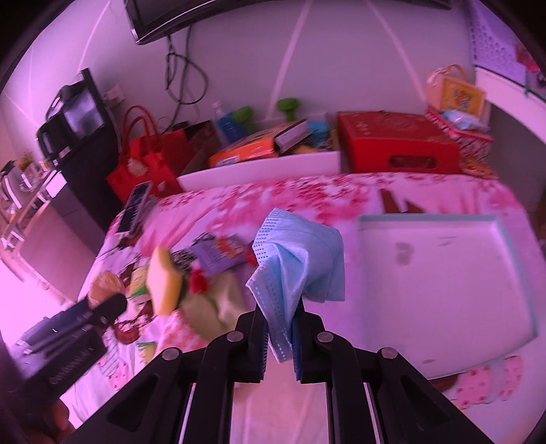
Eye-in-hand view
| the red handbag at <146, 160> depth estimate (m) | 0.493 |
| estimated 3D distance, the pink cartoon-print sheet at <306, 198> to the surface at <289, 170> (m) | 0.109 |
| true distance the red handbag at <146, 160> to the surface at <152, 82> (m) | 0.373 |
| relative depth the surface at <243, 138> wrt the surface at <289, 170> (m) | 0.138 |
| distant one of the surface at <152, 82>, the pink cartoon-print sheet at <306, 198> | surface at <152, 82> |
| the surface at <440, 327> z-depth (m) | 0.186 |
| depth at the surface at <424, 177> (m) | 0.357 |
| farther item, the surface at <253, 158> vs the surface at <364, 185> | surface at <253, 158> |
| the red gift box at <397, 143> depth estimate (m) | 0.411 |
